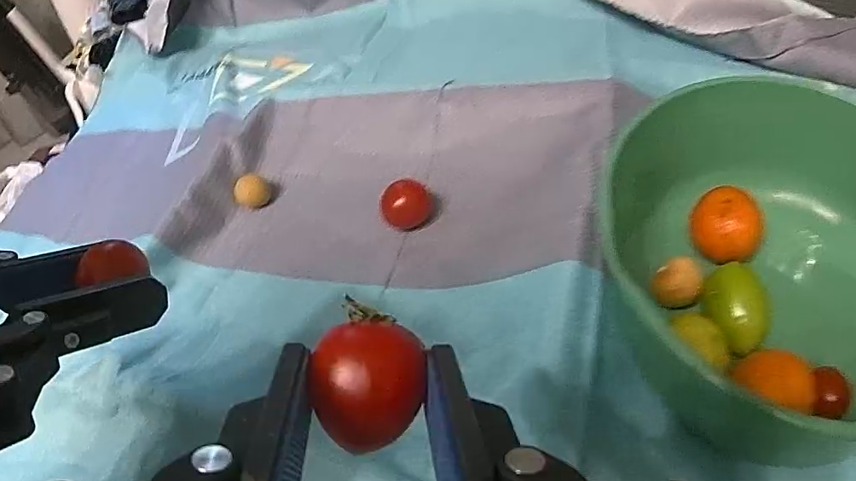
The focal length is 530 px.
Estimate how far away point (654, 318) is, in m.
0.16
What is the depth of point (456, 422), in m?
0.09
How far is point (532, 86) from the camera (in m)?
0.35
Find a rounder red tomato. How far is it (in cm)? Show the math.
Position in the image: (405, 205)
Edge pixels: (387, 185), (425, 223)
Apparent span = √((425 - 387)² + (223 - 185)²) = 54 px
True span ≈ 3.2 cm
Distance = focal length · true span / apparent span = 530 · 3.2 / 54 = 31.4 cm
